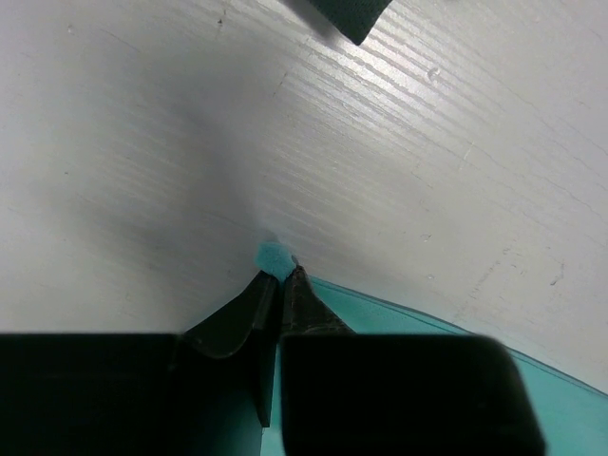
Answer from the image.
Need the farther of the spot at pixel (440, 92) and the spot at pixel (506, 240) from the camera. Answer: the spot at pixel (506, 240)
Answer this for the image: the spot at pixel (154, 295) closer to the camera than the spot at pixel (63, 43)? Answer: no
Which is closer: the spot at pixel (67, 328), the spot at pixel (183, 114)? Answer: the spot at pixel (183, 114)
Depth to the spot at pixel (543, 179), please. Answer: approx. 14.3 centimeters
